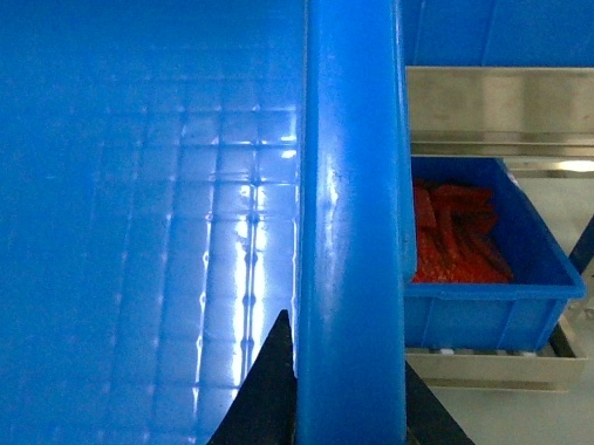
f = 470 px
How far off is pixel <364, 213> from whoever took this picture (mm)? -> Approximately 76 millimeters.
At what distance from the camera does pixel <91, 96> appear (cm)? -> Looks like 26.7 centimeters.
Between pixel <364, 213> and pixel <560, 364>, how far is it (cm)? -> ~102.7 centimeters
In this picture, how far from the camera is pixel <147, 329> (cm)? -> About 23.0 centimeters.
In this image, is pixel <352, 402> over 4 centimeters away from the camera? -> yes
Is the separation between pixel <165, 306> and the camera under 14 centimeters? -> no
